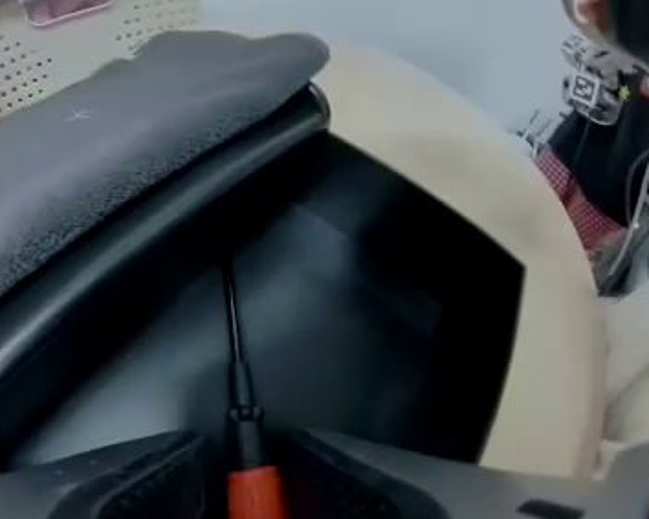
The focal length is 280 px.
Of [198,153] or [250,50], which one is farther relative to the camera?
[250,50]

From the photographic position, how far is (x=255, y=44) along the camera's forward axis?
0.117m

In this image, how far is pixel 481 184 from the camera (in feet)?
0.906

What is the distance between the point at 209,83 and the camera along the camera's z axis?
93mm

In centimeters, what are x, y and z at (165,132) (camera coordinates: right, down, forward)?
(-4.6, -4.1, 7.3)

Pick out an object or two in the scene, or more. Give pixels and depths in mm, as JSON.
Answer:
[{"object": "lid", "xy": [55, 178], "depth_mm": 51}]

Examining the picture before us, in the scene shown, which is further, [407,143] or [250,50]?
[407,143]

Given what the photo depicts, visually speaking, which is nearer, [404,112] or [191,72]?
[191,72]

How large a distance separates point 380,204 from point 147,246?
11.5cm

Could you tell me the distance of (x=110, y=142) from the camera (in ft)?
0.208

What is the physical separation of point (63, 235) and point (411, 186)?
0.139 metres

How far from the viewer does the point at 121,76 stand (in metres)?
0.097

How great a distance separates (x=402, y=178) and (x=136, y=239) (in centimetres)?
11.7

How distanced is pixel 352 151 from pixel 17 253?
0.139 metres

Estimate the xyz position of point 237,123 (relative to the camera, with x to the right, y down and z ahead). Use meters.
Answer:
(-0.029, -0.049, 0.092)

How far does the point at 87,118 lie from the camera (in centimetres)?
7.1

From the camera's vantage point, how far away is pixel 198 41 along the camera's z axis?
0.124 m

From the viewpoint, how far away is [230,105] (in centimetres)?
8.9
